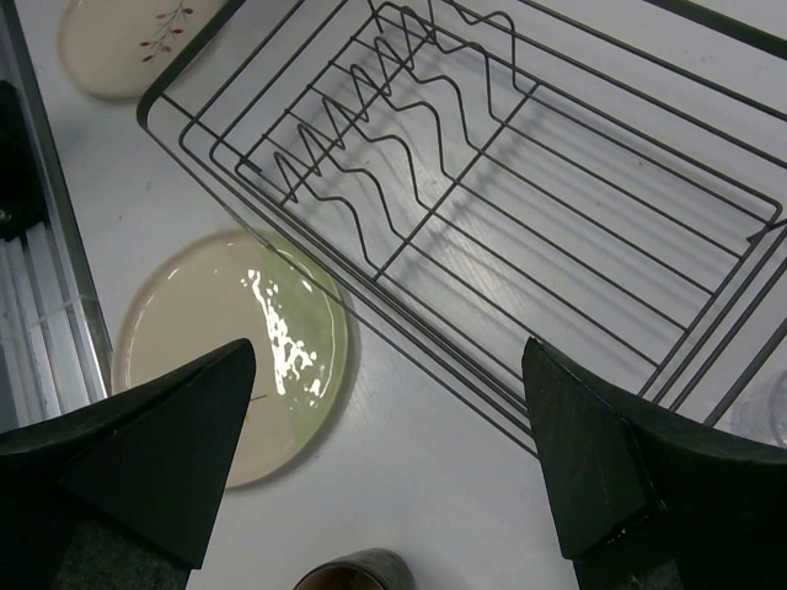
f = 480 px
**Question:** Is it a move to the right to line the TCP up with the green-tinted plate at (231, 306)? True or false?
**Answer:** false

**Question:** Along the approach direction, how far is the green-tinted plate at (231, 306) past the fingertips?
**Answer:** 16.8 cm

